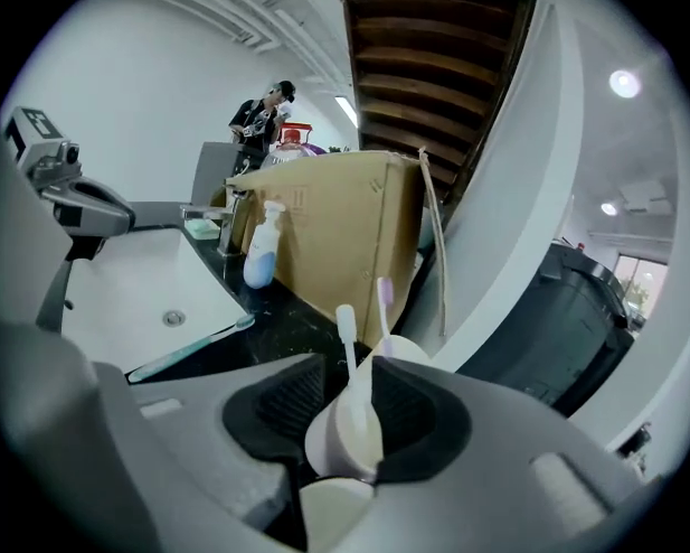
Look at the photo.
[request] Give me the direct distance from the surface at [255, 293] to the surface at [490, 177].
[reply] 142.3 cm
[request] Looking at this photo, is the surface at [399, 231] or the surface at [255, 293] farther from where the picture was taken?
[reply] the surface at [255, 293]
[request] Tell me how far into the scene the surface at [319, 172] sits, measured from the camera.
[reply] 23.1 cm
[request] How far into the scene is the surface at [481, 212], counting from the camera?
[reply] 74.5 cm
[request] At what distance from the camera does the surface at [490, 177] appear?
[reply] 80.3 cm
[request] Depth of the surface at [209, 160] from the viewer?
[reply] 62.9 cm
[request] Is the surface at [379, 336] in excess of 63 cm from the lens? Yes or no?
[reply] no
